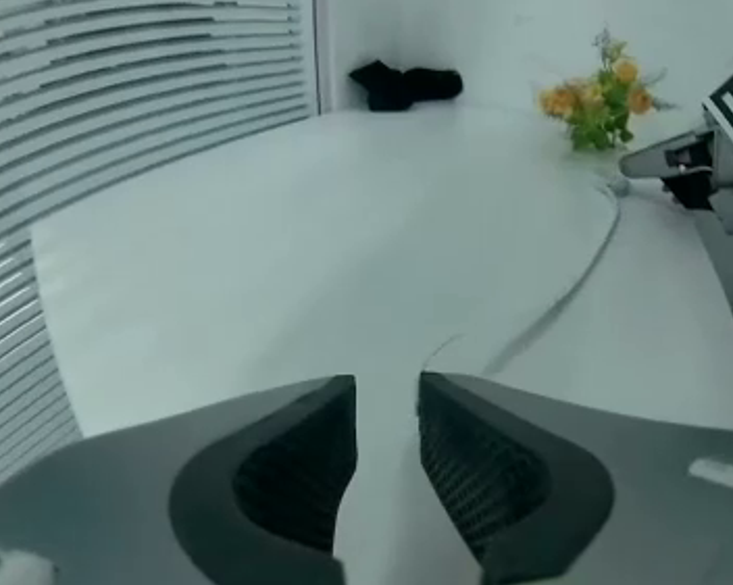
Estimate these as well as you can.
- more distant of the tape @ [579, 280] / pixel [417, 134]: pixel [417, 134]
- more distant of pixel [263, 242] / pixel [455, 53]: pixel [455, 53]
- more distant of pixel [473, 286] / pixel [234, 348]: pixel [473, 286]
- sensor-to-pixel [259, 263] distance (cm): 22.5
